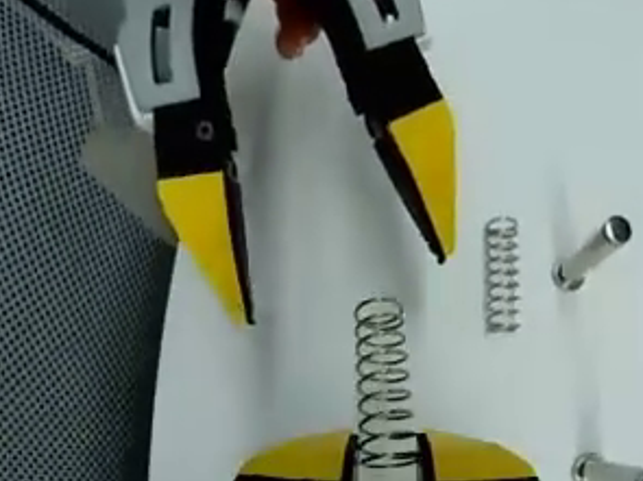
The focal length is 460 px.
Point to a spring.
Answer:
(380, 368)

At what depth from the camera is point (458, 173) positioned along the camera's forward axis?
0.749 ft

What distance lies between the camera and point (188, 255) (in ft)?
0.769

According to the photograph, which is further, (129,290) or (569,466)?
(129,290)

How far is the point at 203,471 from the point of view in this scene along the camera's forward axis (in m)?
0.190

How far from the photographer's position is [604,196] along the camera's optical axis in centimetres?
21.1

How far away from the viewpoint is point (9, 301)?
18.0cm

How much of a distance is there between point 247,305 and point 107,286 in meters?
0.129

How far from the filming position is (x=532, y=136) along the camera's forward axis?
231mm

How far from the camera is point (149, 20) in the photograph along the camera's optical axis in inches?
4.91

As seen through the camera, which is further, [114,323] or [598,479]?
[114,323]

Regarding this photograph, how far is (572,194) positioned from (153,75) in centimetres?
20.3

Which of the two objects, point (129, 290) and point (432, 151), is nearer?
point (432, 151)

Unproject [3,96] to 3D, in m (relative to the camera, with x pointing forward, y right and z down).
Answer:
(0.175, -0.155, -0.067)

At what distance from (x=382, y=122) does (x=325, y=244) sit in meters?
0.096

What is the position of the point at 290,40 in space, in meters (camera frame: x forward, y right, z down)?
(0.173, -0.014, -0.080)

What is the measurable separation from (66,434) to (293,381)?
4.91 inches

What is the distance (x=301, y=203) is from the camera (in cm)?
23.4
